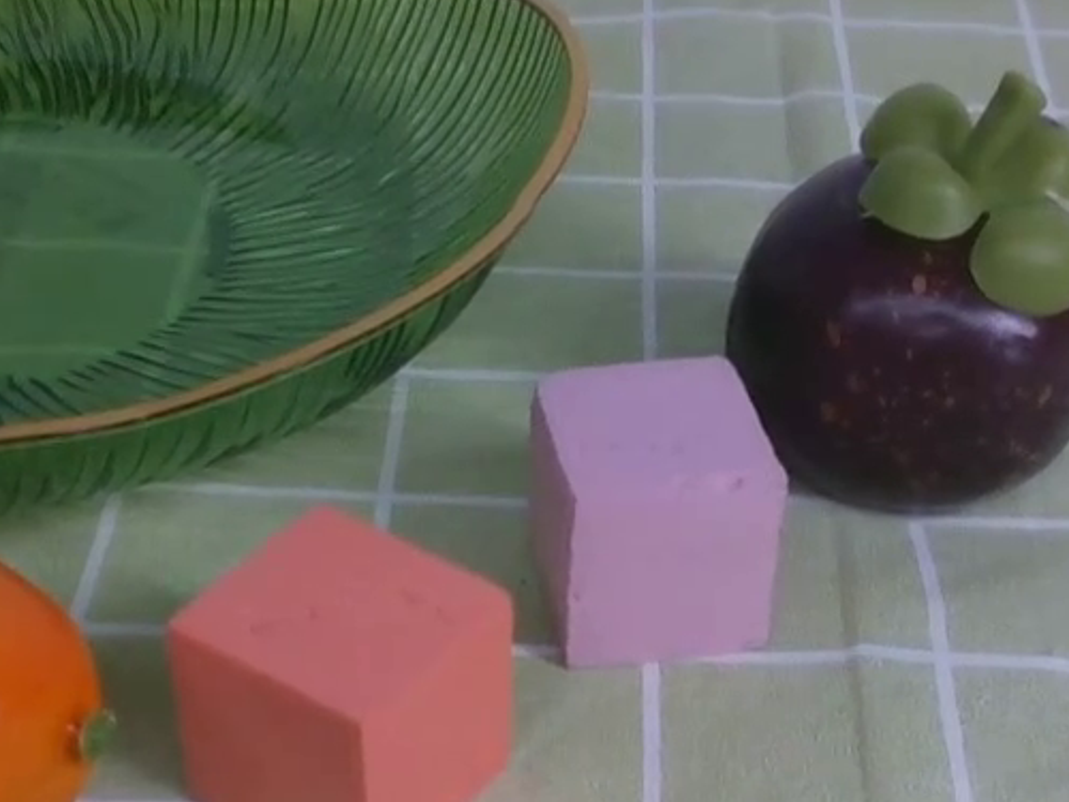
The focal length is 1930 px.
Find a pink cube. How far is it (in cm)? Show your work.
Location: (657, 477)
Endpoints: (647, 361), (670, 660)
Apparent span = sqrt((670 - 647)^2 + (660 - 361)^2) = 300 px
Actual span: about 4.8 cm
Distance from the camera = focal length * actual span / apparent span = 1930 * 4.8 / 300 = 30.9 cm
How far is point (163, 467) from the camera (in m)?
0.330
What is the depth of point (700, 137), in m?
0.444
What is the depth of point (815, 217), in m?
0.321
